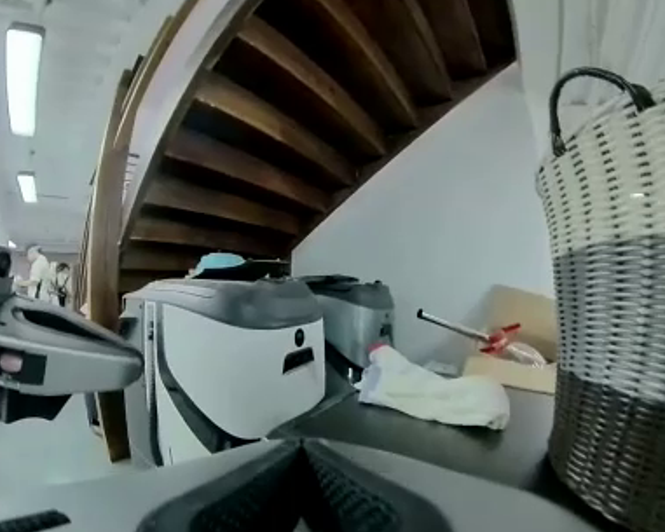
Q: Distance of the point at (220, 335) relative to the wooden staircase seen at (297, 65)?
(A) 299 mm
(B) 578 mm
(C) 1116 mm
A: C
Q: Distance of the point at (323, 190) relative to the point at (458, 166)?
(A) 1578 mm
(B) 306 mm
(C) 528 mm
(D) 913 mm
A: D
Q: Distance of the point at (246, 442) relative to the point at (98, 429)?
(A) 1576 mm
(B) 2536 mm
(C) 4082 mm
A: A
Q: Distance of the point at (521, 464) relative to the point at (121, 110)?
(A) 2067 mm
(B) 975 mm
A: A
Q: For the point at (458, 166) and the wooden staircase seen at (297, 65), how much farther from the camera is the first?
(A) 561 mm
(B) 991 mm
A: A
Q: How far is the point at (220, 335) from where the picture was taken?
(A) 559 mm
(B) 285 mm
A: A
